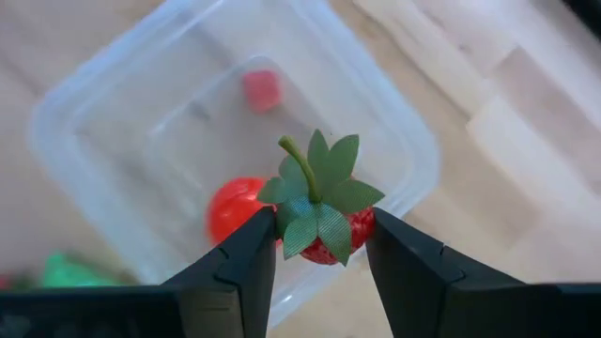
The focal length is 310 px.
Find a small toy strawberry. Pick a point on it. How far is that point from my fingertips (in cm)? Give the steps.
Where the fingertips would meet: at (329, 222), depth ≈ 10.9 cm
Small toy strawberry: at (324, 201), depth ≈ 9.7 cm
Forward = object depth - fingertip depth = 9.7 - 10.9 = -1.2 cm
Right of the fingertips ≈ -0.3 cm
Down from the fingertips ≈ -0.9 cm
Total distance = sqrt(forward^2 + right^2 + down^2) = sqrt((-1.2)^2 + (-0.3)^2 + (-0.9)^2) = 1.5 cm
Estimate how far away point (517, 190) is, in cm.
25.6
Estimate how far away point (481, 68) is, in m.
0.256
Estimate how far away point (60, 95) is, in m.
0.220
